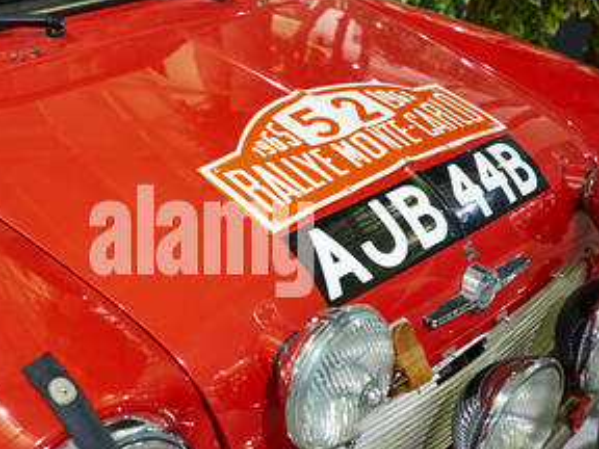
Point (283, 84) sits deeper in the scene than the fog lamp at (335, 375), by 35 cm.
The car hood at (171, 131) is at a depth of 142 cm.
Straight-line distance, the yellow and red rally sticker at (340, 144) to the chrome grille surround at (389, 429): 36 cm.
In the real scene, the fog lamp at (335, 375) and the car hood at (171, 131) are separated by 40 cm, point to point.
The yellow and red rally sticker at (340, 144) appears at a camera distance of 144 cm.
